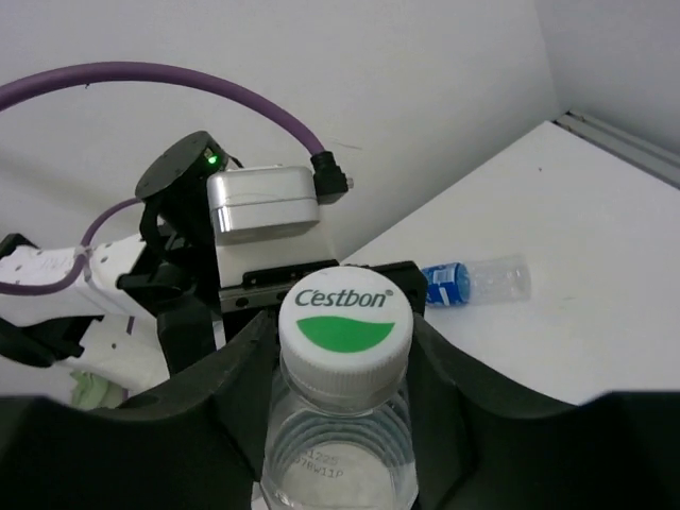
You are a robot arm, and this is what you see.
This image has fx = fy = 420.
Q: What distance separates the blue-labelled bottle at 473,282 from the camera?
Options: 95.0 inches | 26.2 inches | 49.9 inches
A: 26.2 inches
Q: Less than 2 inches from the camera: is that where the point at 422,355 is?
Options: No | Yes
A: No
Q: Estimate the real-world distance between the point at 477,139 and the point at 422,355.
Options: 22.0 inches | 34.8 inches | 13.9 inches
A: 34.8 inches
